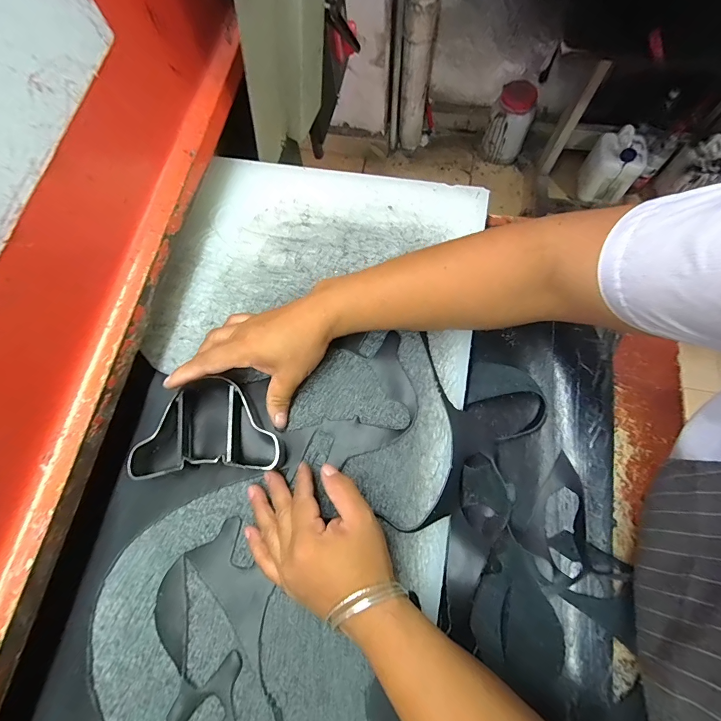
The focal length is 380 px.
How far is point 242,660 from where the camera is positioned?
1.035ft

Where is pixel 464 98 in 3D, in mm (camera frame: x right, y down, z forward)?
(468, -1173, 1694)

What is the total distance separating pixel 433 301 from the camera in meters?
0.334

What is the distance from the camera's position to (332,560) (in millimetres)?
279

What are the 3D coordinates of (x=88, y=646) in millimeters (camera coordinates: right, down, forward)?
(-234, 246, 325)

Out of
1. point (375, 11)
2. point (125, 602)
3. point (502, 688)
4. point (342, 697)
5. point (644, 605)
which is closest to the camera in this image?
point (644, 605)

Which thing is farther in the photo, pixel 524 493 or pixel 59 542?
pixel 524 493

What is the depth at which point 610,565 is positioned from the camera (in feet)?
1.081

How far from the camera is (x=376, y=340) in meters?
0.399

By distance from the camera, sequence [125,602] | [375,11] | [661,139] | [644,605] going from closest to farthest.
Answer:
[644,605], [125,602], [375,11], [661,139]

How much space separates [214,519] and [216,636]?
0.092 meters

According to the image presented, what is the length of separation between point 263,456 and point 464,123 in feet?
6.418

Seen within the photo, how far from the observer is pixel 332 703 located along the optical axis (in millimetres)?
301

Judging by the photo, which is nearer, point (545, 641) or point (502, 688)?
point (502, 688)

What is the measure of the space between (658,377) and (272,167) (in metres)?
0.504

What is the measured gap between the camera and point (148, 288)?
36.3cm

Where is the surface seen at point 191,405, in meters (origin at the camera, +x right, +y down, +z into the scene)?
(-0.172, 0.045, 0.384)

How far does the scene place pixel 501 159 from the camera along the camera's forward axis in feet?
5.754

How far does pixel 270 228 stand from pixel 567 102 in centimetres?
170.4

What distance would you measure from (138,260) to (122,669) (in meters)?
0.357

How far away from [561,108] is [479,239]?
175.2 centimetres

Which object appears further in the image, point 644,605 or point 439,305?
point 439,305

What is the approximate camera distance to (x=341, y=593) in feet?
0.902
